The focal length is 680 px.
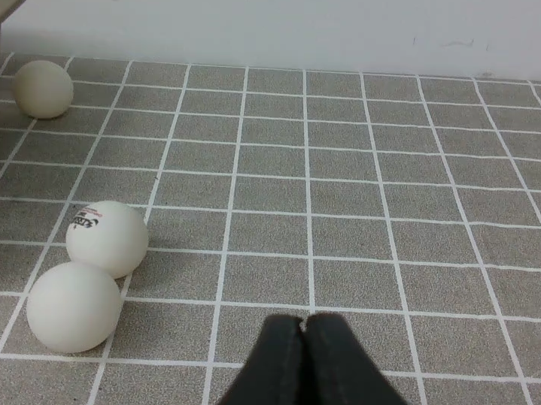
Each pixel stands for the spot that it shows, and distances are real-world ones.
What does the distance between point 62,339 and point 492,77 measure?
1.427 ft

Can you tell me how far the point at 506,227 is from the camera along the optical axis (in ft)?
1.369

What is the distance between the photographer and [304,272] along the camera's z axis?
1.230 feet

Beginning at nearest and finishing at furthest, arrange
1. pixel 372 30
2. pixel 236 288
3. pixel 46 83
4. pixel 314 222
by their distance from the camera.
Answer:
pixel 236 288
pixel 314 222
pixel 46 83
pixel 372 30

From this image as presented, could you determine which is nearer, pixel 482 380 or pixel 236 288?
pixel 482 380

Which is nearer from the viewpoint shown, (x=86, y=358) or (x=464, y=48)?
(x=86, y=358)

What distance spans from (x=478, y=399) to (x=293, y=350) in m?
0.240

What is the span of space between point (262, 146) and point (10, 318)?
8.20 inches

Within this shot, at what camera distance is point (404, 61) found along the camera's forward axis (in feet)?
1.894

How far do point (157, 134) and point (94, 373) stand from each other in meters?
0.212

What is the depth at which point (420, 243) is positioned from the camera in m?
0.399

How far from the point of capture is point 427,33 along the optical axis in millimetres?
560

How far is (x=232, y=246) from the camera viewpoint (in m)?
0.390

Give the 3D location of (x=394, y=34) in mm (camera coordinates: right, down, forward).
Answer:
(103, -140, 562)

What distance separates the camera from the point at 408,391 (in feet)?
1.028

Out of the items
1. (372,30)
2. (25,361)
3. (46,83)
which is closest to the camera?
(25,361)

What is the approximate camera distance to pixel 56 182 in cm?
43.1

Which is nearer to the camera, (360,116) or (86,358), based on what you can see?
(86,358)

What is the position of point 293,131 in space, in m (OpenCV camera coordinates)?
(0.017, -0.052, 0.498)

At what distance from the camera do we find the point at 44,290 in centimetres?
30.6

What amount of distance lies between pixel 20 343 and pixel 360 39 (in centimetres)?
36.8

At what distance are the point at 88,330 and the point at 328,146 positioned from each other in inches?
9.38

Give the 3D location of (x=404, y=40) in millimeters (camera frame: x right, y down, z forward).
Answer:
(112, -136, 565)
